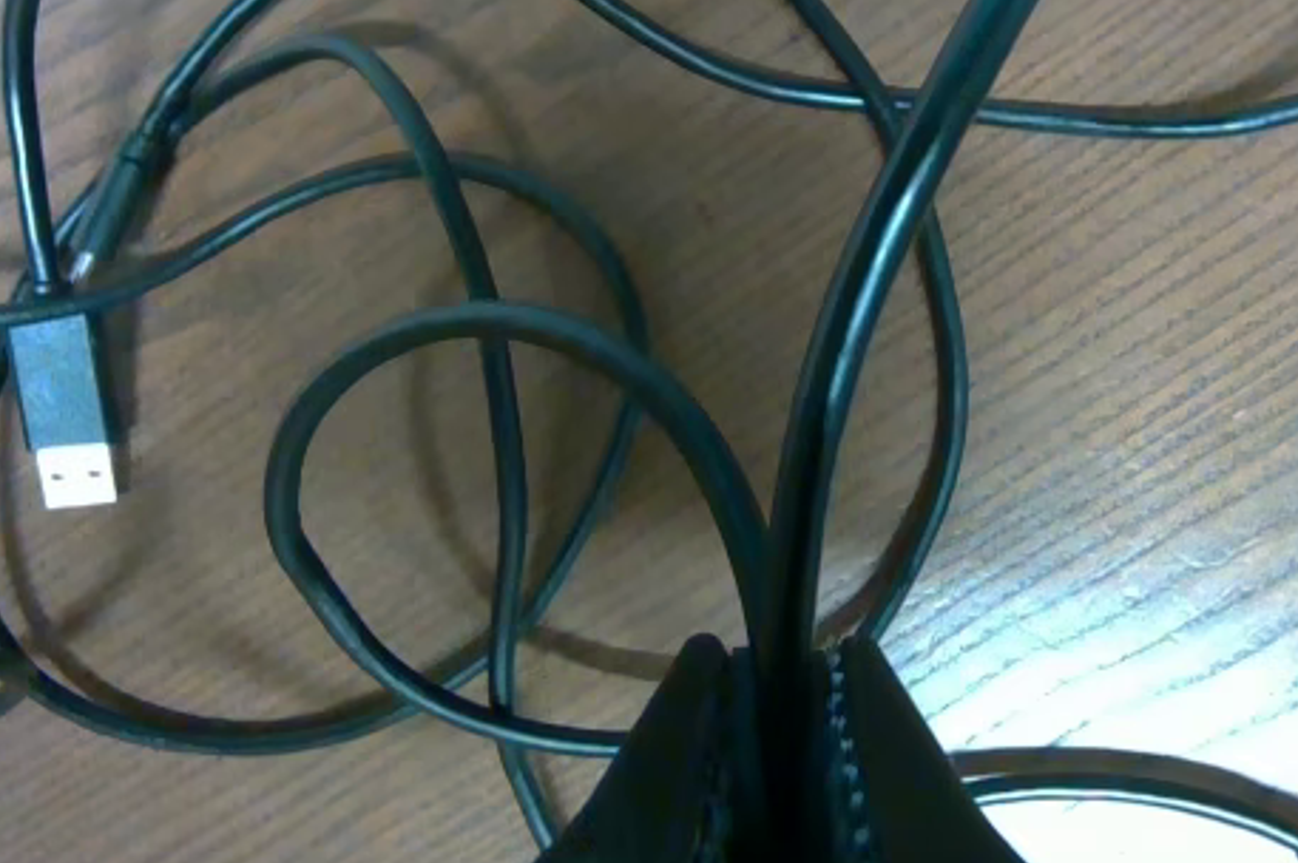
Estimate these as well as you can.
Prompt: Planning a pinch grasp on the plug: how wide is it, in cm? Format: JSON
Response: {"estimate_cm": 1.6}

Prompt: Tell me how far into the scene the plug sits, measured from the camera. Use cm. Format: JSON
Response: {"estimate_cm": 18.3}

Prompt: longest dimension the plug
Use cm. Format: JSON
Response: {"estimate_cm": 3.7}

